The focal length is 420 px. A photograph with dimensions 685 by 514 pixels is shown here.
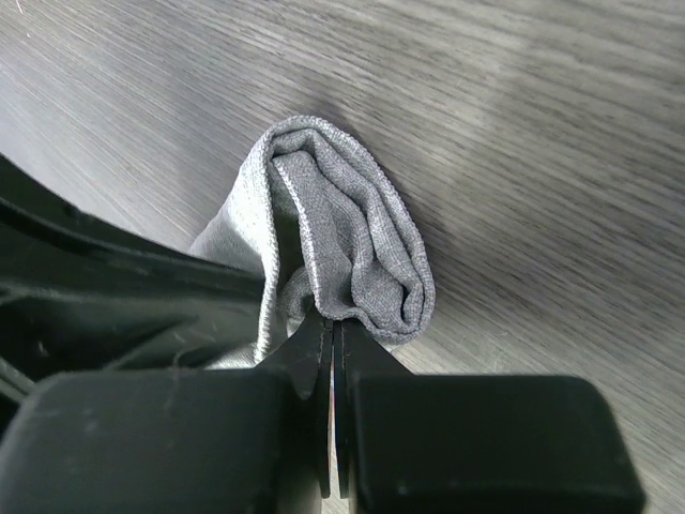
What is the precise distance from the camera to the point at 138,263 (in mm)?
138

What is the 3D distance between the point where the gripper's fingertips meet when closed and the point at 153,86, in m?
0.130

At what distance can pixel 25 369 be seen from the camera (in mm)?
125

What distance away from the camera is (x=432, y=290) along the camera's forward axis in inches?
4.94

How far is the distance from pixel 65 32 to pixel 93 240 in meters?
0.159

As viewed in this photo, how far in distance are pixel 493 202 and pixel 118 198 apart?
0.259 m

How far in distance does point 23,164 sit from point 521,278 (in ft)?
1.630

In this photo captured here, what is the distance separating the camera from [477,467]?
0.030 m

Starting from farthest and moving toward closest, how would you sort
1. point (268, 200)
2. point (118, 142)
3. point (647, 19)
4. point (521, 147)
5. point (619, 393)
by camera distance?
point (118, 142) → point (268, 200) → point (521, 147) → point (647, 19) → point (619, 393)

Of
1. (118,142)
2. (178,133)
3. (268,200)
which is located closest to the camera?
(268,200)

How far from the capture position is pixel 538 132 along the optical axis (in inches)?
3.50

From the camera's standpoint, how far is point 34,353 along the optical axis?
0.424 ft

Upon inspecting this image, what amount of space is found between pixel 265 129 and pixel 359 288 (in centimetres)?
6.6

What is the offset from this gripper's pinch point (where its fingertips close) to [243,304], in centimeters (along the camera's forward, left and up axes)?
(0.1, 3.3, 0.1)

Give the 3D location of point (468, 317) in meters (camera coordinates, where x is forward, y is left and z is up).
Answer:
(0.124, -0.037, -0.018)

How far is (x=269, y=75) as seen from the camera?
5.32 inches

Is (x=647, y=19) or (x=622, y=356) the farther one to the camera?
(x=622, y=356)

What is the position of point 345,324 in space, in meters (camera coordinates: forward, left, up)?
(0.114, 0.000, -0.019)

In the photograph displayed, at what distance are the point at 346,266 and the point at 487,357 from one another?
0.051 m

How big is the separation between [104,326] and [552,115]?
14.4 centimetres

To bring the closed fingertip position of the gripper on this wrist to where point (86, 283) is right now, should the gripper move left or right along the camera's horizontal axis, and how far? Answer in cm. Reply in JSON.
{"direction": "left", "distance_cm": 7.4}

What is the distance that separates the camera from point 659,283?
8.6 cm

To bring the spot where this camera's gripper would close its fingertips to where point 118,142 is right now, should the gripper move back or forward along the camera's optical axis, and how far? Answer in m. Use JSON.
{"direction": "forward", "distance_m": 0.089}

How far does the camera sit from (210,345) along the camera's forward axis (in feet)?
0.526

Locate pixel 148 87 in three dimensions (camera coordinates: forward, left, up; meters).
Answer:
(0.190, 0.090, 0.077)

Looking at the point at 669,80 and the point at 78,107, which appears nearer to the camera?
the point at 669,80

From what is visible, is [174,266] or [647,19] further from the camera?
[174,266]
